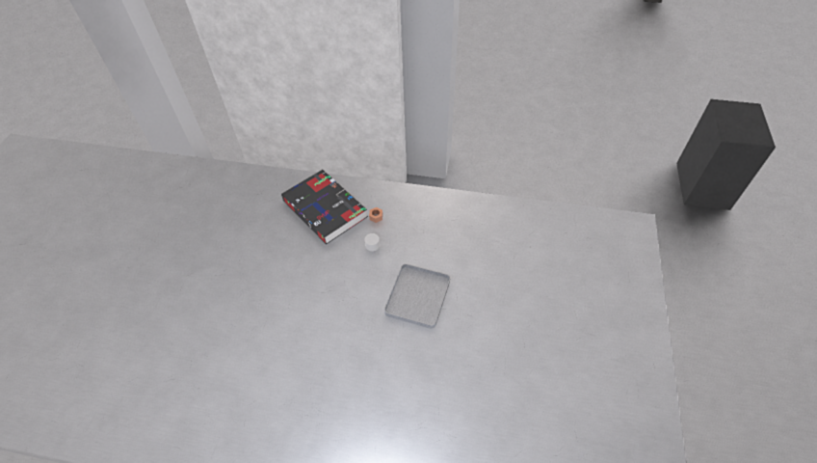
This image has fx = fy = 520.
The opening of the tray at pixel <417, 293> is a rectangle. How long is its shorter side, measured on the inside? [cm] 11
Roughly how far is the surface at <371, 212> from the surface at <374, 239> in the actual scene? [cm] 9
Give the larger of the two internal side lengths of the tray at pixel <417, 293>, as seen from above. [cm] 13
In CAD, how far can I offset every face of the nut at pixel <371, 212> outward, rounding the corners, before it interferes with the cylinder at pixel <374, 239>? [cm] 5
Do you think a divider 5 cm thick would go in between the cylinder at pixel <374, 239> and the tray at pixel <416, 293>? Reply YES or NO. YES
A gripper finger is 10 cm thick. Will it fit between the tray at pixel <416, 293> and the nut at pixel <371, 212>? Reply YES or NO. YES
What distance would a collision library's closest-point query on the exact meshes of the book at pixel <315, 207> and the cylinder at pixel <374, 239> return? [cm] 6
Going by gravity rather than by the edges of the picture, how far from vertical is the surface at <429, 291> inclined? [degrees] 90
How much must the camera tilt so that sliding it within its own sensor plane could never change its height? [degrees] 38
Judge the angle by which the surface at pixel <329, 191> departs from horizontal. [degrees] 0
